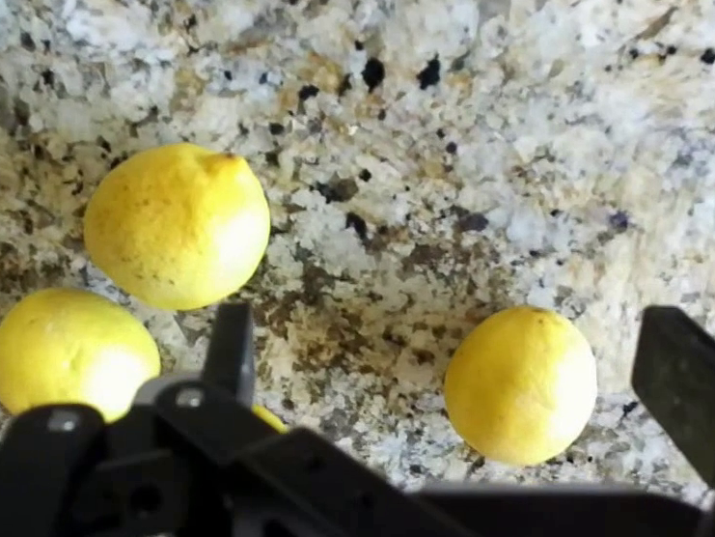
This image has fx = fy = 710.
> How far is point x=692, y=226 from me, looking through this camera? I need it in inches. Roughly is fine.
Depth: 12 in.
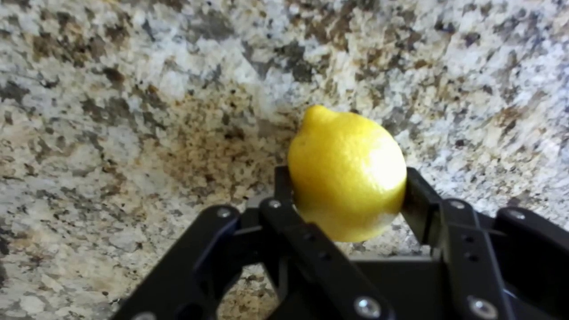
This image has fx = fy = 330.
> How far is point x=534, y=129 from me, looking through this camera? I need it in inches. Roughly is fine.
Depth: 8 in.
